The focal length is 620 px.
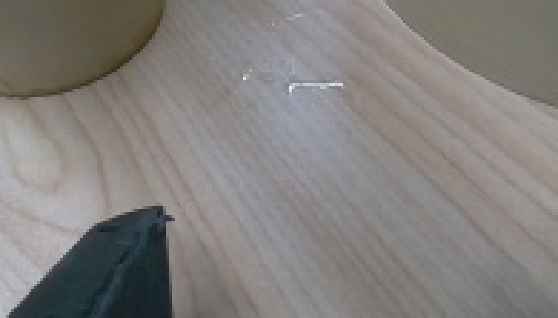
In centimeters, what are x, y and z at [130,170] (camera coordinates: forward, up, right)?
(12.4, -0.2, -2.9)

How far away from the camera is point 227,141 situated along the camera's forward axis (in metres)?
0.13

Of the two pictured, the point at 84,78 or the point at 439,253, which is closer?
the point at 439,253

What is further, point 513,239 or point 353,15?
point 353,15

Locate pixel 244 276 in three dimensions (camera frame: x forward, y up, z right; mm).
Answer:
(110, -21, -6)

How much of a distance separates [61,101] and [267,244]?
56 millimetres

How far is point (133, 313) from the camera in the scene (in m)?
0.07

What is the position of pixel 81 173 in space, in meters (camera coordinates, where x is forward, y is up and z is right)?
(0.124, -0.003, -0.038)

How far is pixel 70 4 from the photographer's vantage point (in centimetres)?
12.2

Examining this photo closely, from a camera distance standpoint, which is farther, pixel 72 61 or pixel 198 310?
pixel 72 61

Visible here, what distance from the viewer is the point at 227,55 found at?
0.14 m

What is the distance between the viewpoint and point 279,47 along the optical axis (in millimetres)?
140

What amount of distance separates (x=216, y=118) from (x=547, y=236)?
6.9 centimetres

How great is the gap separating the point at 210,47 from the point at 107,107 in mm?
26

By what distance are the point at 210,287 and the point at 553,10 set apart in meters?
0.08

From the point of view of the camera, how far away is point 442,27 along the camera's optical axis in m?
0.13

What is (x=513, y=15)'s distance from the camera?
0.384ft

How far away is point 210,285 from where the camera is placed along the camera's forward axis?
0.358 ft

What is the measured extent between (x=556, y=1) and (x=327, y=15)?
5.2 cm

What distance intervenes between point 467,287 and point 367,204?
24 mm

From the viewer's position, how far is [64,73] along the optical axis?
13.2 cm
